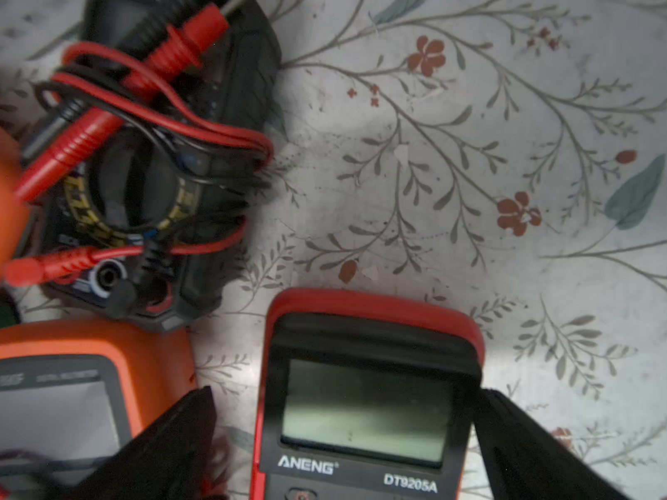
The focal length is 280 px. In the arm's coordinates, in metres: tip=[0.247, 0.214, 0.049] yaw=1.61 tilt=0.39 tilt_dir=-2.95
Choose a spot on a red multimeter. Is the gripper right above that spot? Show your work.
Red multimeter: pixel (366, 415)
Spot straight below the gripper: (351, 388)
Error right in the image ≈ 0.006 m
Error up in the image ≈ -0.010 m
Image right, in the arm's axes = (cos(yaw), sin(yaw)) = (cos(1.61), sin(1.61)) = (-0.039, 0.999)
Image up, in the arm's axes = (-sin(yaw), cos(yaw)) = (-0.999, -0.039)
Move = error right · image right + error up · image up = 0.006 · (-0.039, 0.999) + (-0.010) · (-0.999, -0.039) = (0.010, 0.006) m
Goal = tip + move = (0.247, 0.214) + (0.010, 0.006) = (0.257, 0.220) m
Length of the move = √(0.010² + 0.006²) = 0.012 m
Lined up (within 0.02 m)? 0.012 < 0.02, so yes
